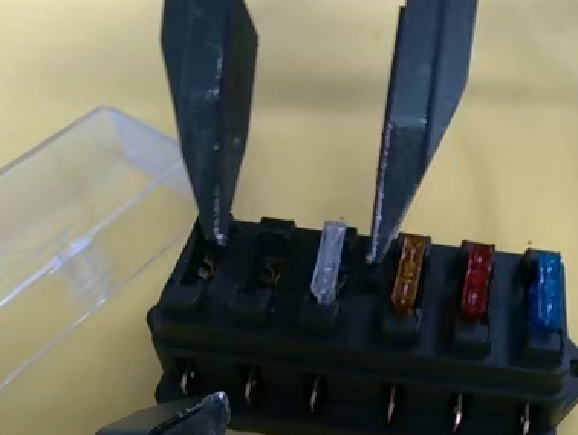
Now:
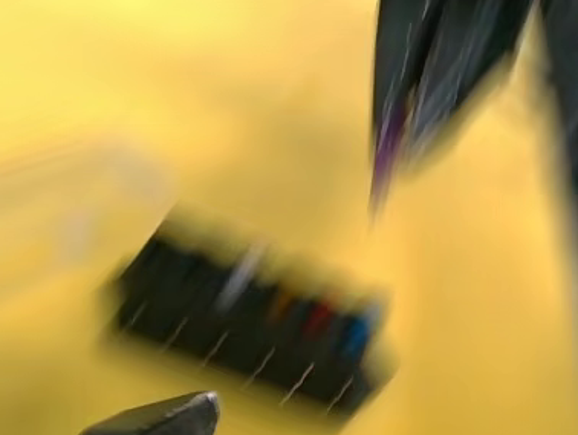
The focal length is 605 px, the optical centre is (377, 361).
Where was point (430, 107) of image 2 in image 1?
moved
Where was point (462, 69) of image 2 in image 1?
moved
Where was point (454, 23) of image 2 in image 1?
out of view
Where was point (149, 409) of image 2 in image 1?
on the gripper
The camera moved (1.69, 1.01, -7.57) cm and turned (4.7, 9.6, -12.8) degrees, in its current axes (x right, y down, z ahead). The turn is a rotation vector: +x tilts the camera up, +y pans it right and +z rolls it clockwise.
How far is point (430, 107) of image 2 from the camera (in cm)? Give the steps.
Same point in image 1: it moved, so can't triangulate
Estimated depth ≈ 13.3 cm
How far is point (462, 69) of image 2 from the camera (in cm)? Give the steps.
Same point in image 1: it moved, so can't triangulate
Estimated depth ≈ 13.2 cm
